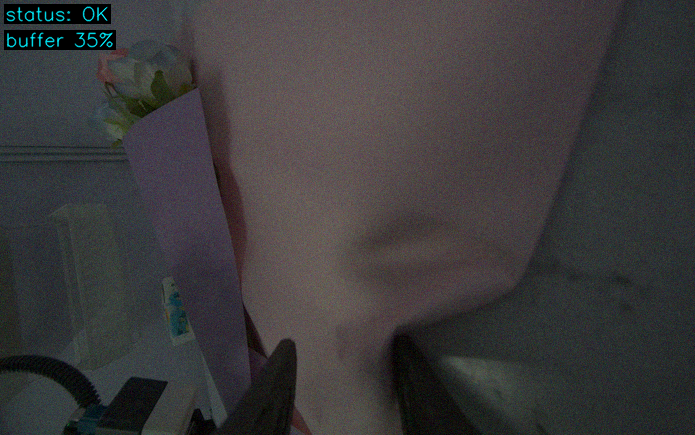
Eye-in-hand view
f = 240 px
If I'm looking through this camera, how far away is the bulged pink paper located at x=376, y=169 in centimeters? 8.0 centimetres
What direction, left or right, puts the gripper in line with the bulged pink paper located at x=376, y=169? right
